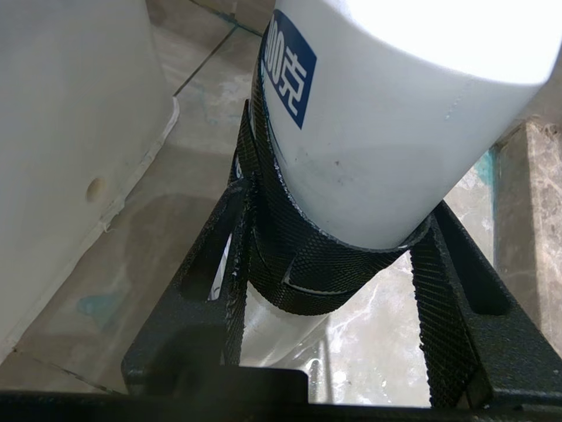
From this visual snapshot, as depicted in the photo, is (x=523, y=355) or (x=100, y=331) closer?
(x=523, y=355)

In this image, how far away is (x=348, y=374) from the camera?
0.230m

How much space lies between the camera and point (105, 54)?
18.7 centimetres

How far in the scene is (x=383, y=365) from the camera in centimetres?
23.9

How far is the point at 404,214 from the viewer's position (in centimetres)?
8.0

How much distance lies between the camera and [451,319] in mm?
77

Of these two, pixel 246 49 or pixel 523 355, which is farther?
pixel 246 49

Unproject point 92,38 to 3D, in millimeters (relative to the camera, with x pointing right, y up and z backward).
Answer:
(-85, 78, -174)

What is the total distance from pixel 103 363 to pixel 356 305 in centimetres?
15.6

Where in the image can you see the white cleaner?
(387, 135)

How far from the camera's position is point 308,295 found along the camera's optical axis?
114 millimetres

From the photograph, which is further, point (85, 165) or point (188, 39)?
point (188, 39)

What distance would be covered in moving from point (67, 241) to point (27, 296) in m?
0.033

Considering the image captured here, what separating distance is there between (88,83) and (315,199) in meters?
0.153

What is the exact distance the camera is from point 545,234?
30.4 cm

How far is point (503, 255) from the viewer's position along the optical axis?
32.4cm

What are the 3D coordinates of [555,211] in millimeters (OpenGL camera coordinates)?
(241, 0, -320)

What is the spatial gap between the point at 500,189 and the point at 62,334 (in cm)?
38.2
